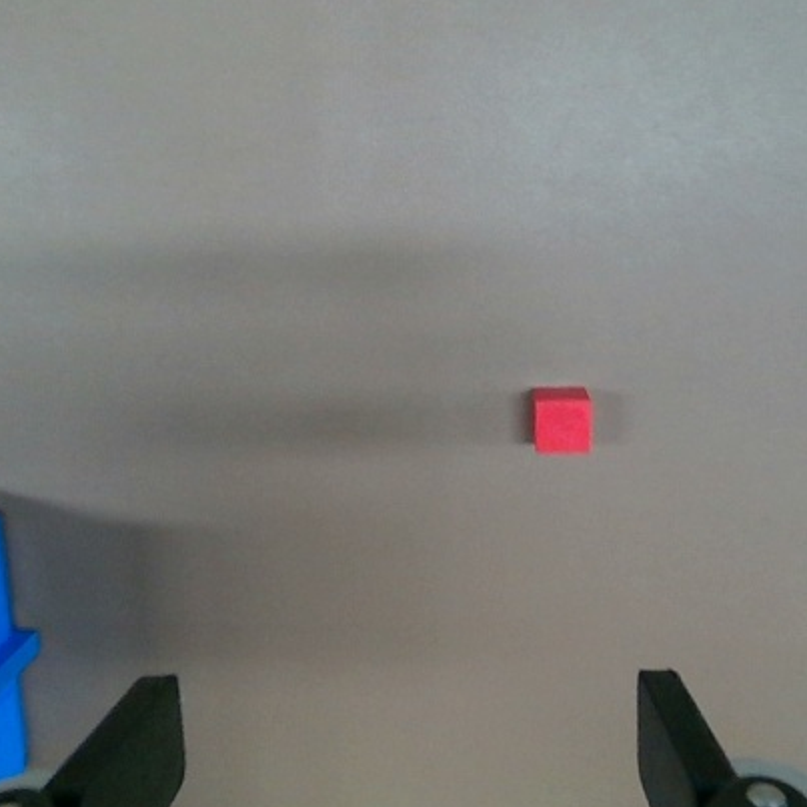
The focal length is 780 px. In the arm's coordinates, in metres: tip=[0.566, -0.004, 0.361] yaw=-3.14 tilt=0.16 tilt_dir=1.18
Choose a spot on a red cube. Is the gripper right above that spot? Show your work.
Red cube: at (559, 419)
Spot straight below the gripper: (472, 353)
Offset right in the picture ≈ 0.056 m
Offset up in the picture ≈ -0.037 m
Picture right, in the arm's axes = (cos(yaw), sin(yaw)) = (cos(-3.14), sin(-3.14)) = (-1.000, -0.002)
Picture up, in the arm's axes = (-sin(yaw), cos(yaw)) = (0.002, -1.000)
Move = offset right · picture right + offset up · picture up = 0.056 · (-1.000, -0.002) + (-0.037) · (0.002, -1.000) = (-0.056, 0.037) m
New position = tip + move = (0.566, -0.004) + (-0.056, 0.037) = (0.510, 0.033) m
Distance to move = √((-0.056)² + 0.037²) = 0.067 m
Lined up (within 0.02 m)? 0.067 ≥ 0.02, so no
